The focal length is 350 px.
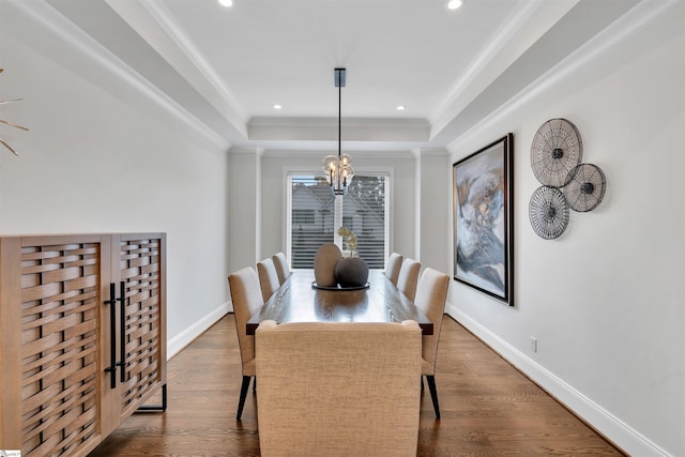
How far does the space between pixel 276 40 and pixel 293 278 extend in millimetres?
2045

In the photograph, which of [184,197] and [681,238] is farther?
[184,197]

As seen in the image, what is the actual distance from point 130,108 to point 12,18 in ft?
3.28

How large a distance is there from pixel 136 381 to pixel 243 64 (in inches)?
99.9

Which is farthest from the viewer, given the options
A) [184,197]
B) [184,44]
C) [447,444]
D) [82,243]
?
[184,197]

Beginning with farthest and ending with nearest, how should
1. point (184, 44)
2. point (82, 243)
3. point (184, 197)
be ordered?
point (184, 197), point (184, 44), point (82, 243)

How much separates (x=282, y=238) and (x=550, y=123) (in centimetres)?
381

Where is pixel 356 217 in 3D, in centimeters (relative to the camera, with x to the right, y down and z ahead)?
(23, -17, 548)

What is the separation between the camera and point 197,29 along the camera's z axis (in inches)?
97.1

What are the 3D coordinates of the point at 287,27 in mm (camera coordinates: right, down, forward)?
(-387, -1413, 2461)

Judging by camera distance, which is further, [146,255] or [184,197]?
[184,197]

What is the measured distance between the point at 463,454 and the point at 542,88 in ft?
8.78

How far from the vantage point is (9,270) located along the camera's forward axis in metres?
1.25

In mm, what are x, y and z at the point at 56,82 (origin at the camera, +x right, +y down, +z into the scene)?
(-1642, -835, 2010)

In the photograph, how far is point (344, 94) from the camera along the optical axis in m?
3.70

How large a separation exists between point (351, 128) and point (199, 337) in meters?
3.14

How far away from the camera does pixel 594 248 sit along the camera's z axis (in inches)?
88.9

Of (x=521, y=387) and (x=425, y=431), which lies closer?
(x=425, y=431)

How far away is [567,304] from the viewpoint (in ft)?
8.23

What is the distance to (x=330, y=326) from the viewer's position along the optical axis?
4.08 feet

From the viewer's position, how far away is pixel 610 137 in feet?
6.93

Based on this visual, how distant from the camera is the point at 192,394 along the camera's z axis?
2.64 metres

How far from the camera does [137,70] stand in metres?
2.52
